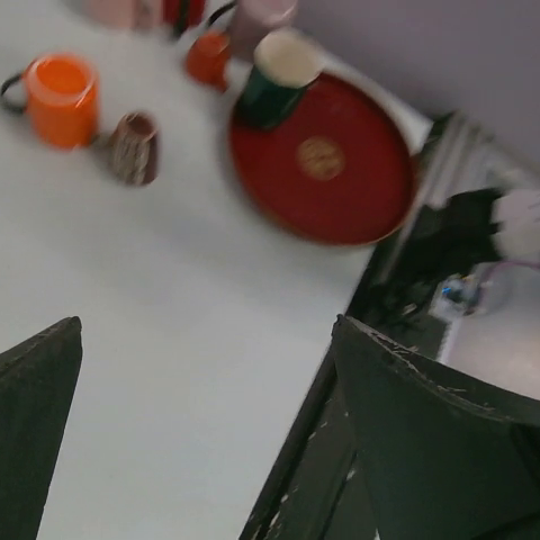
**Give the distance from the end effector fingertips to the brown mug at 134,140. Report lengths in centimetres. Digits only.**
39.9

